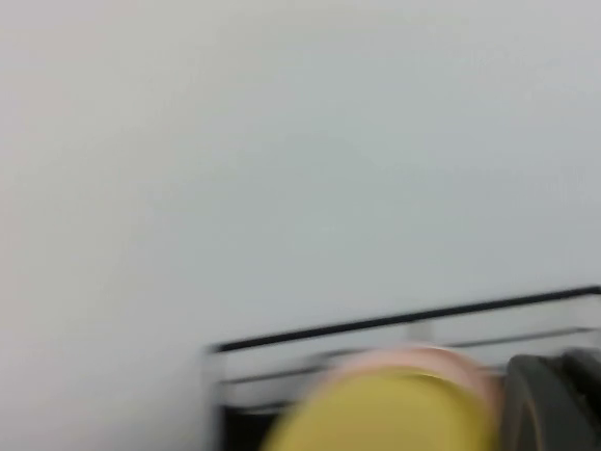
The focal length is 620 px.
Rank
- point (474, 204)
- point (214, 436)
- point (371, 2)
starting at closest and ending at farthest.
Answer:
point (371, 2), point (474, 204), point (214, 436)

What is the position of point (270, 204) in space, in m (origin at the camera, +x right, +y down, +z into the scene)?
(-0.025, -0.018, 0.528)

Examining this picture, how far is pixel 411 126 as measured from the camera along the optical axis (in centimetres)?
50.8

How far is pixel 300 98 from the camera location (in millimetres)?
487

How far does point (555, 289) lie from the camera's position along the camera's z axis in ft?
2.039

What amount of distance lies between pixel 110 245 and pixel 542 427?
0.482 m

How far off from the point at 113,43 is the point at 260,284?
23.8 centimetres

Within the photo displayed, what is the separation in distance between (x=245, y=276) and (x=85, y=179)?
0.159 meters

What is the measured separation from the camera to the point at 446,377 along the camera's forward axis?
50.8 cm

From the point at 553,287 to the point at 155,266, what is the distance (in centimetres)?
38.5

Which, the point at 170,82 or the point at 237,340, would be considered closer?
the point at 170,82

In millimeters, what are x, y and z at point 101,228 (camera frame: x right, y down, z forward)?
(-163, 2, 518)

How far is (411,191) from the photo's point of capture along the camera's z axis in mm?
541

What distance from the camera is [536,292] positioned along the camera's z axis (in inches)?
24.44

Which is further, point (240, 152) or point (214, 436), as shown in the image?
point (214, 436)

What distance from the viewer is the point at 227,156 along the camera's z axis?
1.650 feet

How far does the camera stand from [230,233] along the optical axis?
538mm
